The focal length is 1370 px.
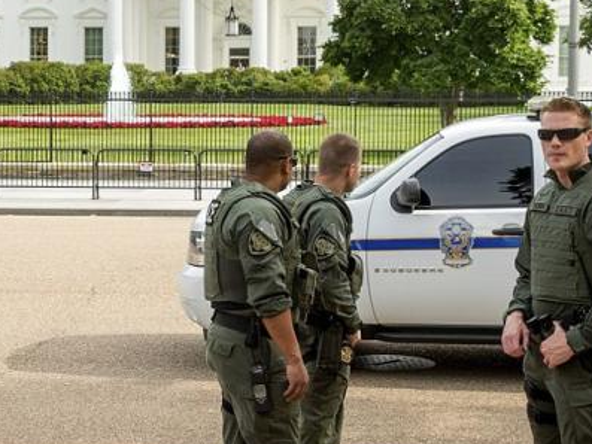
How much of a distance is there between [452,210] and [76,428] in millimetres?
2887

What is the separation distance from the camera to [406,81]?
4096 cm

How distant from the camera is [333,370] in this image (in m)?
5.76

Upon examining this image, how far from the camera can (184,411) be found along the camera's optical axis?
8330 millimetres

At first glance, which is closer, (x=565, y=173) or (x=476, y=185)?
(x=565, y=173)

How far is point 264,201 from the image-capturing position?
15.9 feet

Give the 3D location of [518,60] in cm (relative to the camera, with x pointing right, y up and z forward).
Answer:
(639, 465, 3924)

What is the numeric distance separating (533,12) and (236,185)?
119ft

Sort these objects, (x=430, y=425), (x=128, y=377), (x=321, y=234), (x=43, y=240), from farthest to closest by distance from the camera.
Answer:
1. (x=43, y=240)
2. (x=128, y=377)
3. (x=430, y=425)
4. (x=321, y=234)

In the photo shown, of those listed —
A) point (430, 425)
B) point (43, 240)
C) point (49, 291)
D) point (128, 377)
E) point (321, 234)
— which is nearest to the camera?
point (321, 234)

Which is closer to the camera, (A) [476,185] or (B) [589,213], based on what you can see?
(B) [589,213]

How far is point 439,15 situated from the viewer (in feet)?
130

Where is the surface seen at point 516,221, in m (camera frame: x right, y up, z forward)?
(1.45, 0.00, 8.98)

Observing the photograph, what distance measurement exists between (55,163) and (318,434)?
28.7 metres

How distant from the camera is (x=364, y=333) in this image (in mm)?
9287

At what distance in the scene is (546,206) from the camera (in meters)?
4.85

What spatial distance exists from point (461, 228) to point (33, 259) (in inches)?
347

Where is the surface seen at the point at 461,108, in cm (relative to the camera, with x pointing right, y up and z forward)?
(441, 304, 3644)

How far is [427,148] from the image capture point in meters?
9.34

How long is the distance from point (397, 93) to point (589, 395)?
33.1 m

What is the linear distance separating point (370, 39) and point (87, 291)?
2706cm

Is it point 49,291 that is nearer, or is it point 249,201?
point 249,201

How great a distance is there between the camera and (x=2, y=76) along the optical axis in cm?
6491
